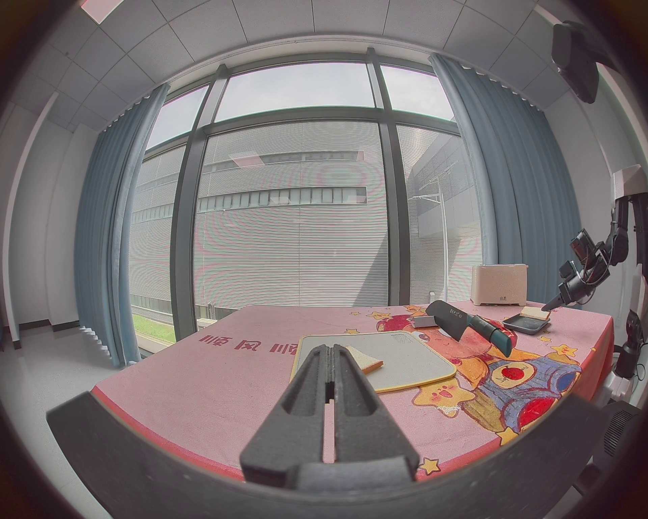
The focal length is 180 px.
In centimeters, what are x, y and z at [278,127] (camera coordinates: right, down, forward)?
(-33.6, -99.5, 111.7)

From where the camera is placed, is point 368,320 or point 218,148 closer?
point 368,320

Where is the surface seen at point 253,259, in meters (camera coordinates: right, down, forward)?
(-0.457, 0.005, 1.106)

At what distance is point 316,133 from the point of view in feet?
3.628

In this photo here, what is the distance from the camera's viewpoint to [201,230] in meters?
1.127

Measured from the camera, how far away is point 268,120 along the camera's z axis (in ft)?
3.561

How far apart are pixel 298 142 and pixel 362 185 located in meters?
0.561

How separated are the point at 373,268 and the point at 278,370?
3.036 ft

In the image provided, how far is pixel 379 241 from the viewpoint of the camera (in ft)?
3.536

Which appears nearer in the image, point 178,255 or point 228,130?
point 178,255

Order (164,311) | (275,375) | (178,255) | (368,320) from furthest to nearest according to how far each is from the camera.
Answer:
1. (164,311)
2. (178,255)
3. (368,320)
4. (275,375)

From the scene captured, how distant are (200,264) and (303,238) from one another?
2.591 ft

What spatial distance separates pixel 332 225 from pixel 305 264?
0.961 feet

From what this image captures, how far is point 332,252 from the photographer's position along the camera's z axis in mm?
1089

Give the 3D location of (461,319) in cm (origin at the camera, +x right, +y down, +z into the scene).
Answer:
(30.0, 13.1, 31.0)

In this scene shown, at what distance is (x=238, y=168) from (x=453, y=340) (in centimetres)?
147.5

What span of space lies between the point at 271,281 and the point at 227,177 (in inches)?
32.59

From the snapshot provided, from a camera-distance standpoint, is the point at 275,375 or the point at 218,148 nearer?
the point at 275,375

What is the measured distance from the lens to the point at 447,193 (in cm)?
102.6

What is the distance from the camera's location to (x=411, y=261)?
3.376 feet

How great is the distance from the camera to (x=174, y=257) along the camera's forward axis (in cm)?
96.0

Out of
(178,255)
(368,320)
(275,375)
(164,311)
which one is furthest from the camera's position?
(164,311)

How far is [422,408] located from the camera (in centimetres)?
15.0
